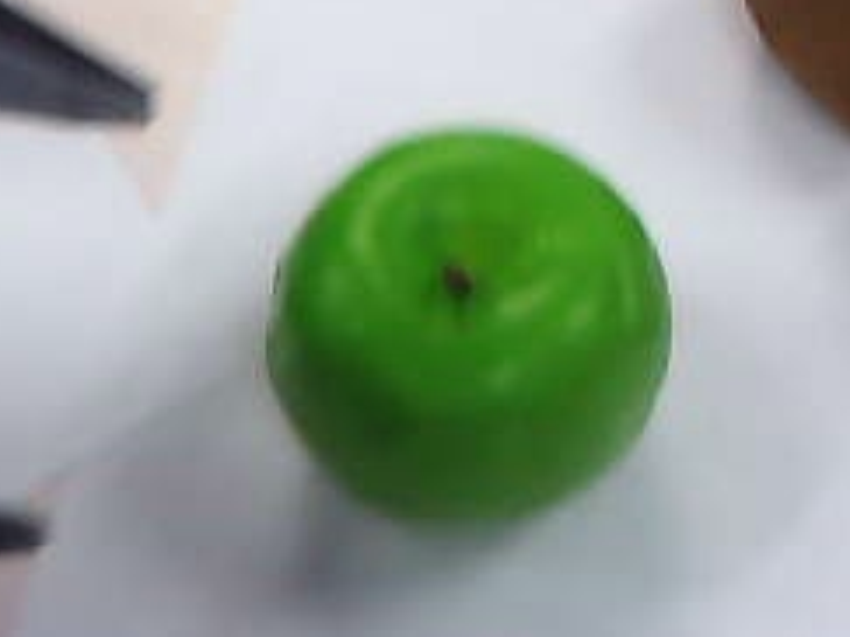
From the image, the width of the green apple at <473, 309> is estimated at 7.8 cm.
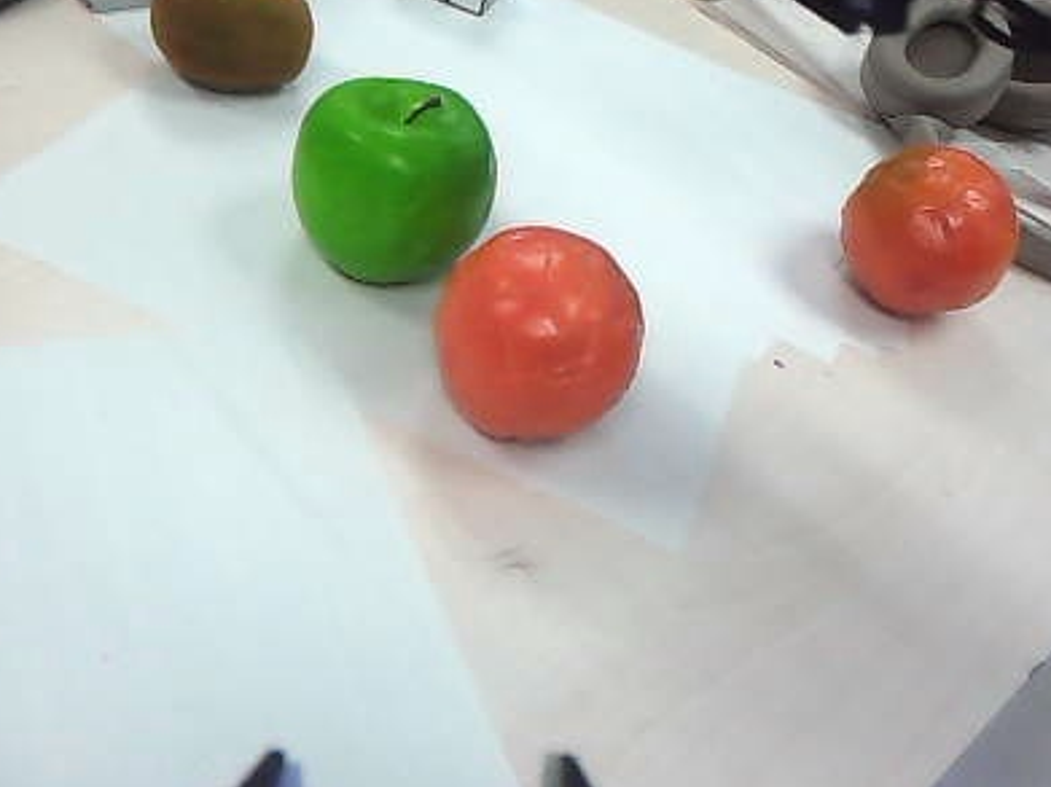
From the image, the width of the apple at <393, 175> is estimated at 7.7 cm.
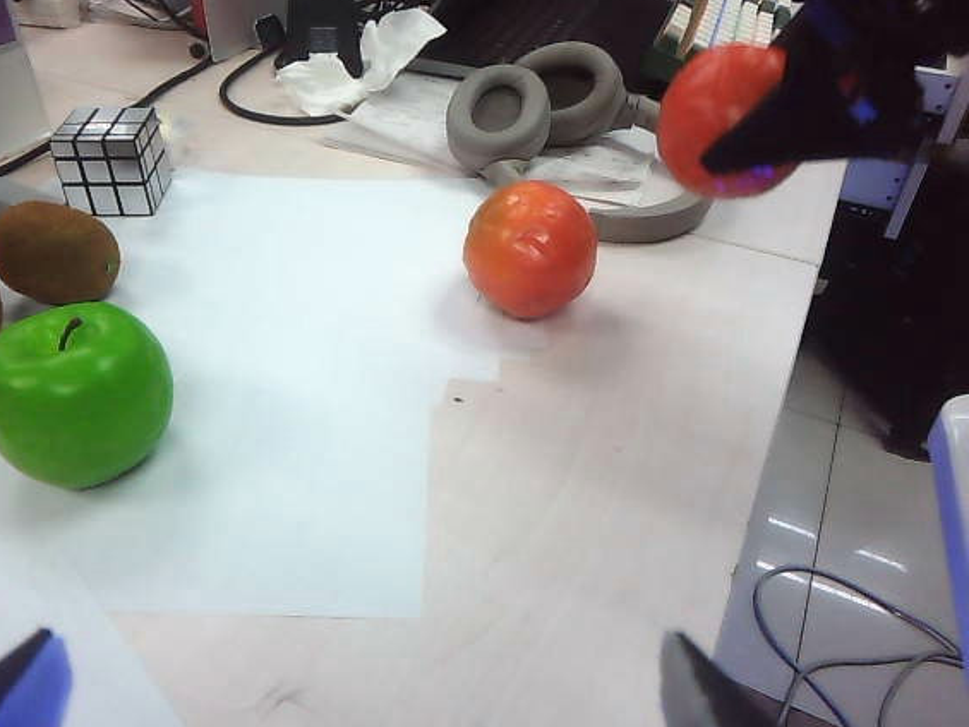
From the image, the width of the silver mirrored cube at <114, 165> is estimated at 7.7 cm.
